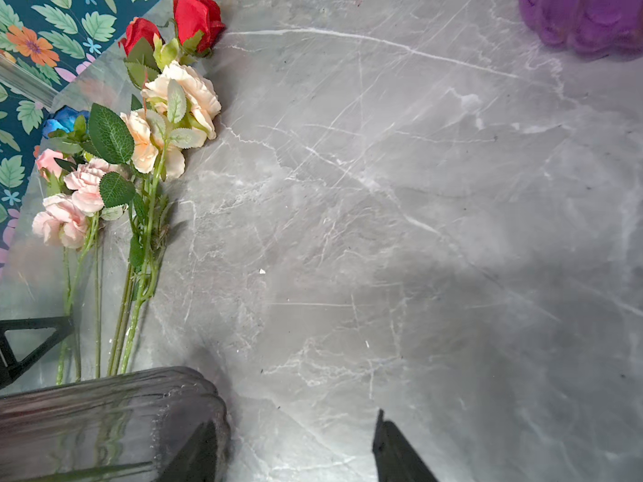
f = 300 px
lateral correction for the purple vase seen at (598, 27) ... right
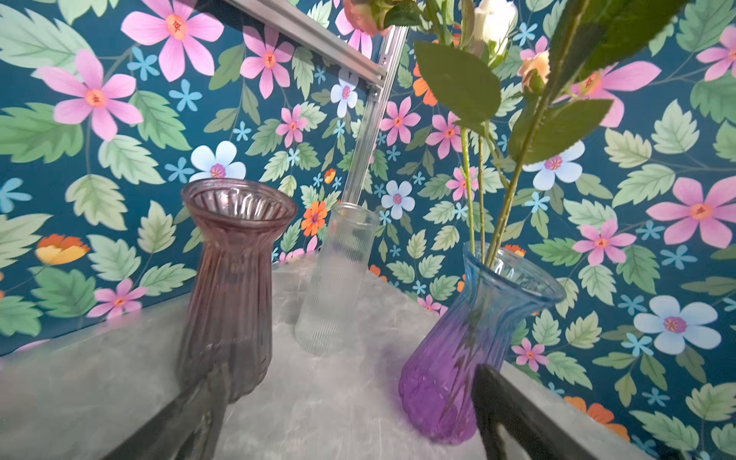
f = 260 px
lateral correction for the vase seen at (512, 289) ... right
